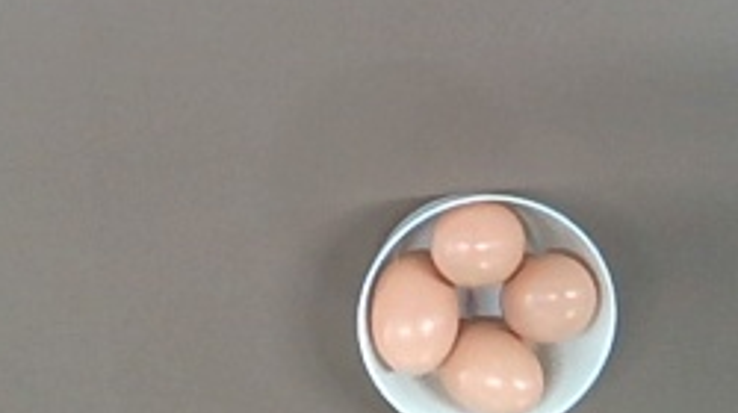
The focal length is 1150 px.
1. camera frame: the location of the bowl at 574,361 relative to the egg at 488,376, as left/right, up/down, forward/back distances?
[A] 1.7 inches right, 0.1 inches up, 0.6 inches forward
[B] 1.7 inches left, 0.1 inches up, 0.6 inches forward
A
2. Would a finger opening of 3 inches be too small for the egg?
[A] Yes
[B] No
B
